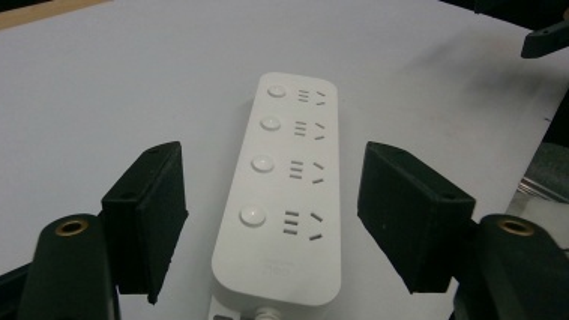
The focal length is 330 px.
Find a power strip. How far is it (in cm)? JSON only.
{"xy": [275, 262], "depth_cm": 16.9}
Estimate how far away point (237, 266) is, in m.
0.17
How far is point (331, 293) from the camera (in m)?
0.16
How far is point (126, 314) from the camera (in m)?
0.18
